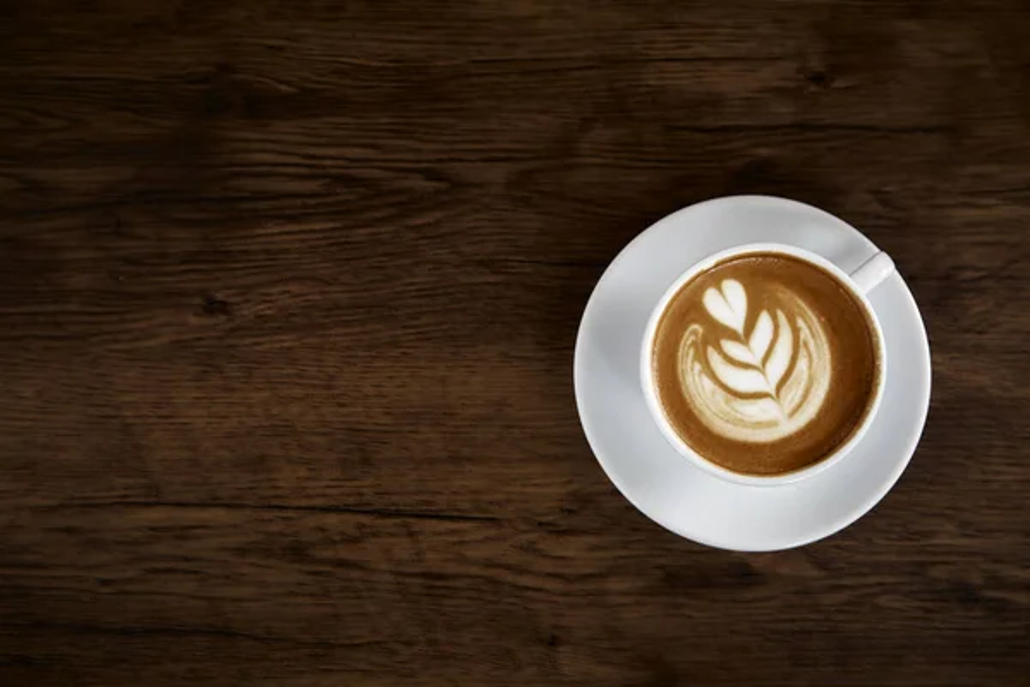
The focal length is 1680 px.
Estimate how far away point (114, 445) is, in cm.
75.1
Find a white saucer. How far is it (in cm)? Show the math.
Pixel: (668, 468)
Edges: (620, 255), (860, 516)
Size in the image = √((860 - 620)² + (516 - 255)²) = 355 px
Actual size ≈ 15.0 cm
Distance from the camera = focal length · actual size / size in the image = 1680 · 15.0 / 355 = 71.0 cm
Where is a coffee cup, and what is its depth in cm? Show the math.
Pixel: (766, 363)
Edges: (661, 431), (893, 270)
Size in the image = √((893 - 661)² + (431 - 270)²) = 282 px
Actual size ≈ 11.5 cm
Distance from the camera = focal length · actual size / size in the image = 1680 · 11.5 / 282 = 68.5 cm
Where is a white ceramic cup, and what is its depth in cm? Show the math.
Pixel: (847, 280)
Edges: (665, 437), (893, 261)
Size in the image = √((893 - 665)² + (437 - 261)²) = 288 px
Actual size ≈ 11.7 cm
Distance from the camera = focal length · actual size / size in the image = 1680 · 11.7 / 288 = 68.2 cm
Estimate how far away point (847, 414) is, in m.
0.684
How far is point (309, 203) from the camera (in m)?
0.747
